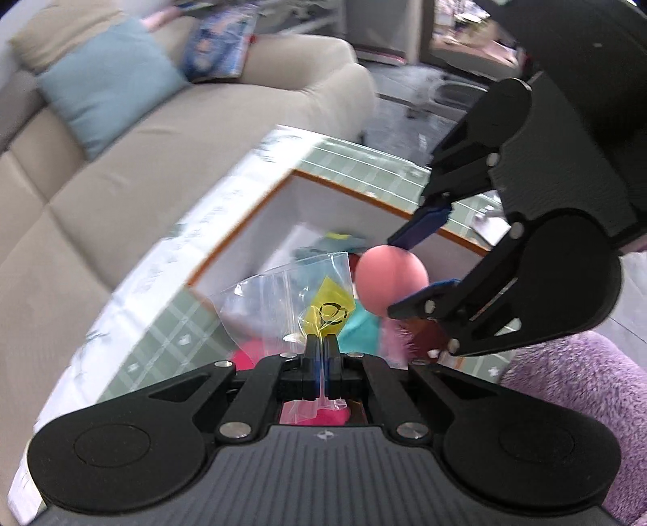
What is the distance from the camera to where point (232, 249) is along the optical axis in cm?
35.8

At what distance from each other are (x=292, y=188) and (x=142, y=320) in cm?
31.5

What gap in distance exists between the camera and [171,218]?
53.9 centimetres

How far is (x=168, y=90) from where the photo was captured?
31.18 inches

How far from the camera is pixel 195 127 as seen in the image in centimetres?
67.3

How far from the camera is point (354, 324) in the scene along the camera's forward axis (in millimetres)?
338

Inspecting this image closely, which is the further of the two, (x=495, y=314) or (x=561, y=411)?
(x=495, y=314)

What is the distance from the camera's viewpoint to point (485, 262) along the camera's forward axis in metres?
0.10

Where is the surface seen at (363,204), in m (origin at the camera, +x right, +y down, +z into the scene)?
(0.047, -0.082, 0.369)

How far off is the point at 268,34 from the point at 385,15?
1.17m

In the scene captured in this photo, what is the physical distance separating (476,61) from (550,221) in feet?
4.29

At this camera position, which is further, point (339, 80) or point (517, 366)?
point (339, 80)

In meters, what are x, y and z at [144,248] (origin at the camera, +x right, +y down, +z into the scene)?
(-0.348, -0.042, 0.509)

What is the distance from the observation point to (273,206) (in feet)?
1.30

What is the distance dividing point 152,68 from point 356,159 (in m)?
0.81

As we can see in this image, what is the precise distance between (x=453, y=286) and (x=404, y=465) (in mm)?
85

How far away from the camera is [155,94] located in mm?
759

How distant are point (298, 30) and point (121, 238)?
1689mm

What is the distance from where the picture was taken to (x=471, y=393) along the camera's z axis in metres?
0.07

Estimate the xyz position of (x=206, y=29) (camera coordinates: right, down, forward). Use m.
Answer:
(-0.428, -0.866, 0.764)

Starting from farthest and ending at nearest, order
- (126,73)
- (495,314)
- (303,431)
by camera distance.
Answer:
(126,73) → (495,314) → (303,431)

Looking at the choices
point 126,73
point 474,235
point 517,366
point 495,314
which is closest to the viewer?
point 495,314

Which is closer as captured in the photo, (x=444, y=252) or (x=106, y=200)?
(x=444, y=252)
